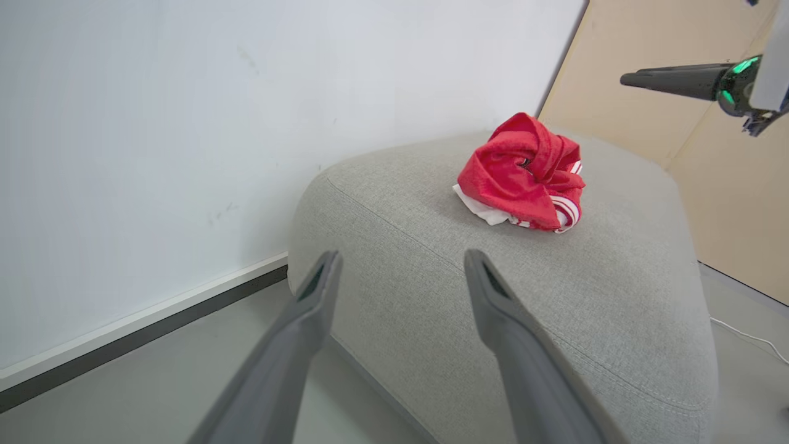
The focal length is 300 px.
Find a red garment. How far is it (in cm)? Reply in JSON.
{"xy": [519, 176], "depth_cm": 34.4}
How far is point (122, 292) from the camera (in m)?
0.428
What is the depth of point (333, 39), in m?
0.480
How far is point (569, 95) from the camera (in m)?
1.165
